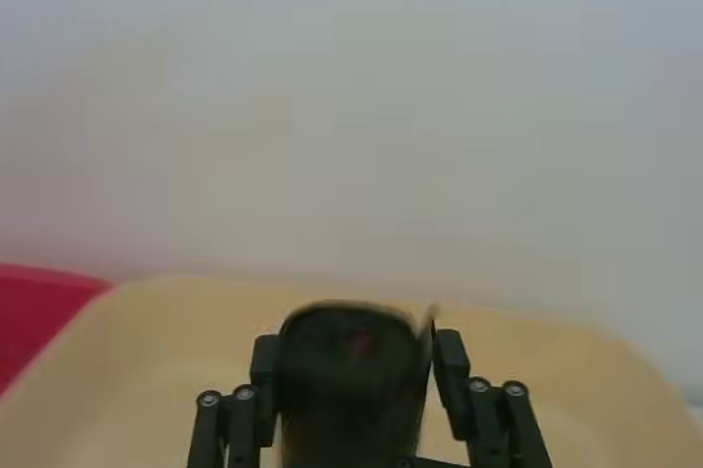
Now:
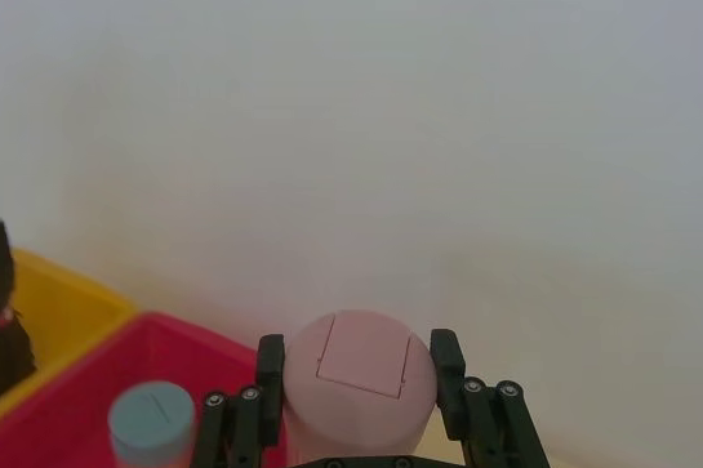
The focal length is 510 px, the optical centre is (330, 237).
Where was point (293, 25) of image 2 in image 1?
out of view
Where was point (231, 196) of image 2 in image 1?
[12, 108]
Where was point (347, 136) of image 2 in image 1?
[103, 15]
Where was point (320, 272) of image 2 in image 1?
[116, 170]
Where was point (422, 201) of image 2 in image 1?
[185, 70]
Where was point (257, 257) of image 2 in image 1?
[53, 170]
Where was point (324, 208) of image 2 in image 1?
[102, 99]
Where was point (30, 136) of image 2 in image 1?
out of view
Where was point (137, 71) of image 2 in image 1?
out of view
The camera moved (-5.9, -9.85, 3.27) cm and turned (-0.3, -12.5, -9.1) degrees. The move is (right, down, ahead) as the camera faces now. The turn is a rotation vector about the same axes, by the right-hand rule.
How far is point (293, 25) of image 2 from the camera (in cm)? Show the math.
Same point in image 1: out of view, so can't triangulate
Depth ≈ 29.3 cm
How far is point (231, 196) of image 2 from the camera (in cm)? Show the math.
Same point in image 1: (12, 108)
Lens distortion: small
With the camera's turn undone = (12, 108) rotated by (0.3, 12.5, 9.1) degrees = (171, 82)
Parallax in y = 82 - 196 = -114 px
Pixels from centre = 82 - 237 = -155 px
Depth = (focal length × move down - pixels from centre × move ahead) / parallax = (510 × (-9.85) - (-155) × 3.27) / (-114) = (-5023.5 - (-506.85)) / (-114) = -4516.65 / (-114) = 39.6 cm
